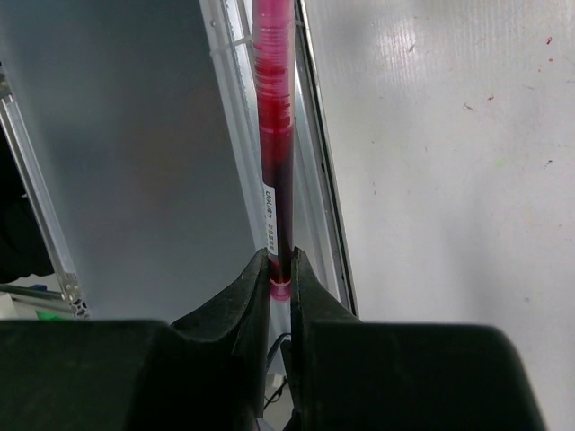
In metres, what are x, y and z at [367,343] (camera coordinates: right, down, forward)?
(0.007, 0.012, 0.032)

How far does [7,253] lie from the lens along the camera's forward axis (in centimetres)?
80.7

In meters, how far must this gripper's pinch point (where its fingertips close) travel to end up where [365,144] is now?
0.170

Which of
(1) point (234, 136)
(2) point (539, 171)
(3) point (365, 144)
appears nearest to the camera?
(2) point (539, 171)

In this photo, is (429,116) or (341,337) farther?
(429,116)

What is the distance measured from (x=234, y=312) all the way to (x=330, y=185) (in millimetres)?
246

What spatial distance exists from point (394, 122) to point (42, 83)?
0.508 meters

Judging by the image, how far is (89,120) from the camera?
1.533 ft

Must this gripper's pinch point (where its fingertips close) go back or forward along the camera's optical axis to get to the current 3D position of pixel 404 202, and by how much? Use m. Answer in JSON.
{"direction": "forward", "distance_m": 0.136}

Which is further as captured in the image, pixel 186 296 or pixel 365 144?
pixel 186 296

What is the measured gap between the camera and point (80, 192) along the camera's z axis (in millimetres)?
530

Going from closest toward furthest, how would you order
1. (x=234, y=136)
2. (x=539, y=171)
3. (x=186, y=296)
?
1. (x=539, y=171)
2. (x=234, y=136)
3. (x=186, y=296)

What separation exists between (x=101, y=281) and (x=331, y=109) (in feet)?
1.615

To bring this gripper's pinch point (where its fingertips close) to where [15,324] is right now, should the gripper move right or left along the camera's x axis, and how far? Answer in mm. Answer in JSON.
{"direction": "left", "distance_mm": 22}

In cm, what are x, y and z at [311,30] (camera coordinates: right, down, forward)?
(1.4, -14.8, 28.4)

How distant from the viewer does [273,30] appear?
0.077 m

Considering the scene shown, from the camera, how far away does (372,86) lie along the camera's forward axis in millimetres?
272

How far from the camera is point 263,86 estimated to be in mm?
86

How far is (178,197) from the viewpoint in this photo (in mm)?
421

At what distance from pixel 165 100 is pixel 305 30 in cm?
18.2

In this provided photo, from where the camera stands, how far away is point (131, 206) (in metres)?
0.473

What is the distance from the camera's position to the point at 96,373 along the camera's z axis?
0.031 metres

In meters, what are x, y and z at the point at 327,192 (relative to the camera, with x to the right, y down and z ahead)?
(0.030, -0.019, 0.322)

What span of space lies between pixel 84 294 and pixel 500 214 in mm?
659

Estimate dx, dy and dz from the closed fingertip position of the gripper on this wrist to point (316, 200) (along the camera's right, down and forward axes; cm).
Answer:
(2.6, -3.0, 17.5)

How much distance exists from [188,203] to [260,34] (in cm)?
35.7

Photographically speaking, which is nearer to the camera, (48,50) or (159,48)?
(159,48)
